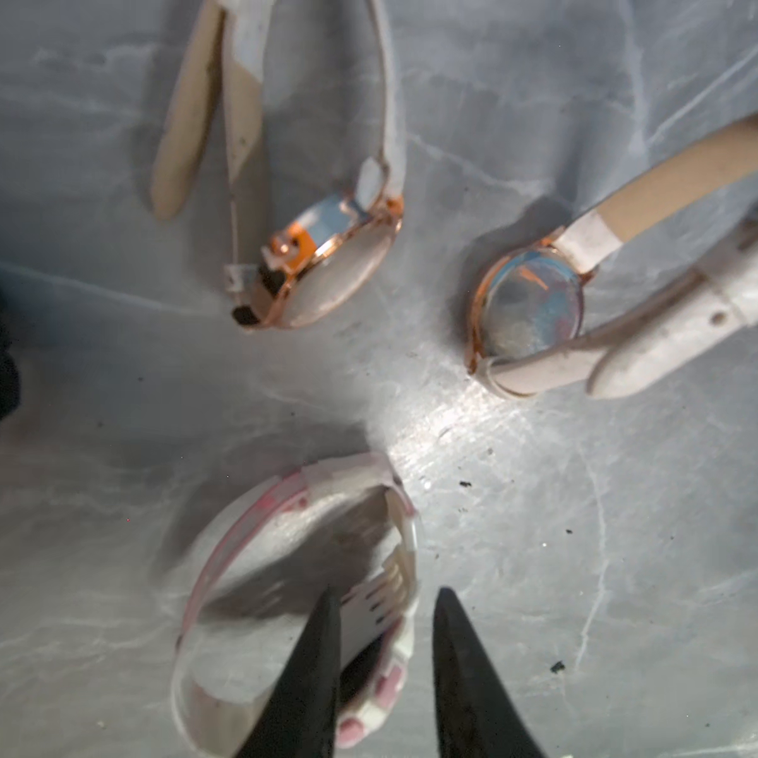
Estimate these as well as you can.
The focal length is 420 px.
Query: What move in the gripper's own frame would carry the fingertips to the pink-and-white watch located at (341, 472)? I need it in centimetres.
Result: 1.2 left; 2.2 up; 1.9 forward
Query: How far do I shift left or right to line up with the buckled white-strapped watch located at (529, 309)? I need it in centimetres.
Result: 3.3 right
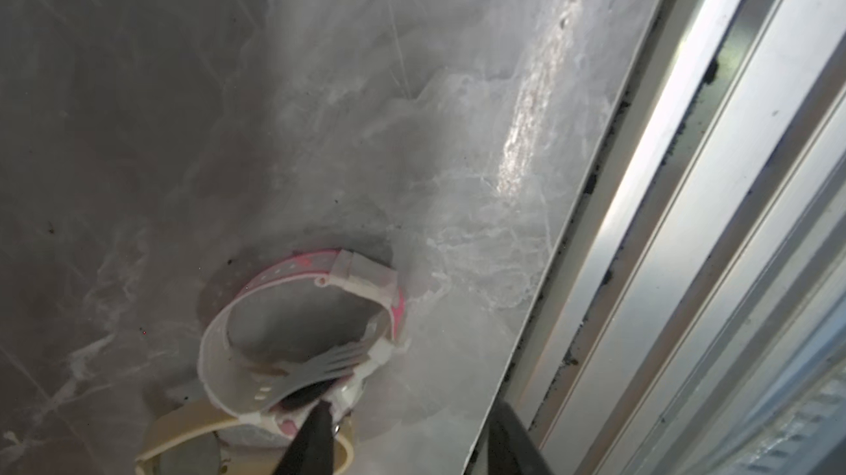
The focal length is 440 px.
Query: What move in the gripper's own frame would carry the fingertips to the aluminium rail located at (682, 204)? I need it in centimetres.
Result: 8.3 right; 2.1 up; 5.5 forward
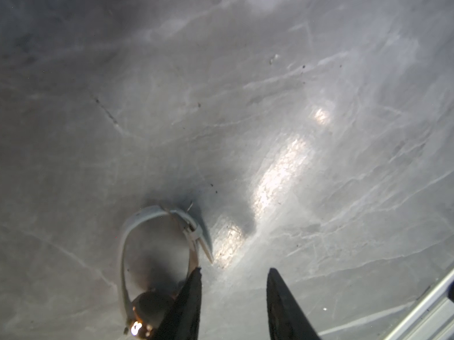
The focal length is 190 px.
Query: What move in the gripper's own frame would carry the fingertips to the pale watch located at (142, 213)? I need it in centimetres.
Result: 4.9 left; 2.3 up; 1.9 forward
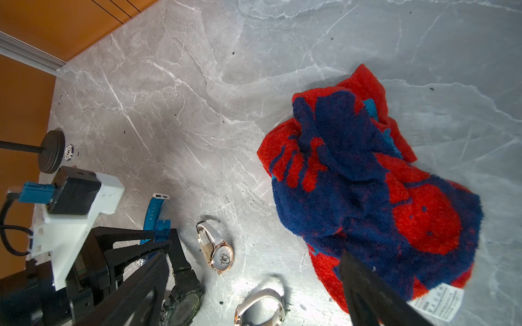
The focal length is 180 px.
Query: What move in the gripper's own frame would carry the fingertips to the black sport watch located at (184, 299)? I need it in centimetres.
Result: 8.9 left; 15.7 down; 6.6 forward
